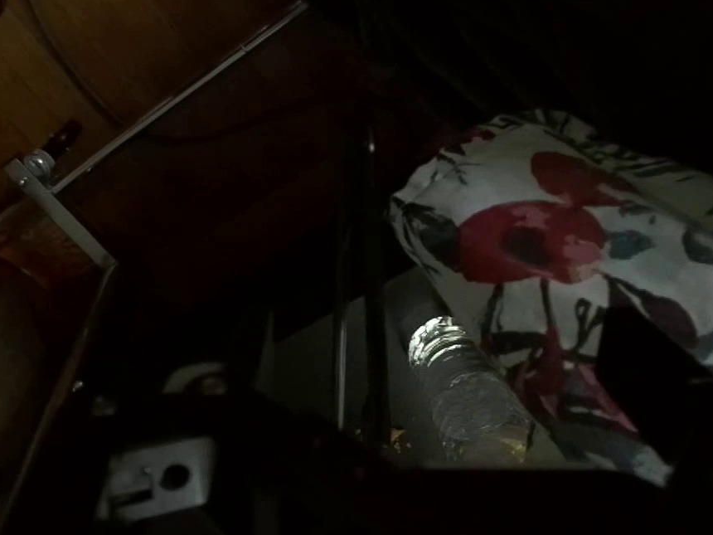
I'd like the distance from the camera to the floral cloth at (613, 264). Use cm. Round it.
22

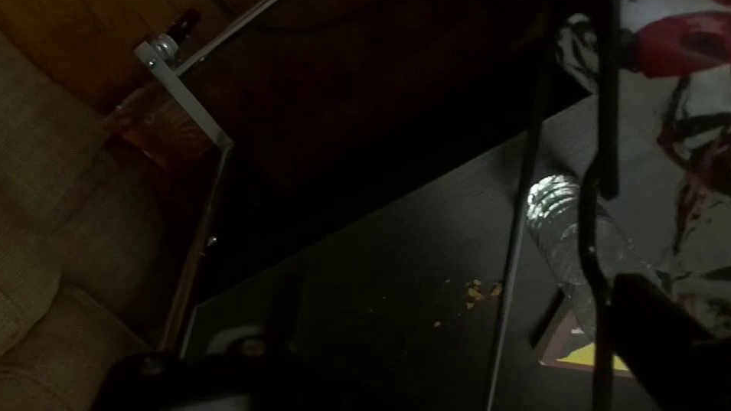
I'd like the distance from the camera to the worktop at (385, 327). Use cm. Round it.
57

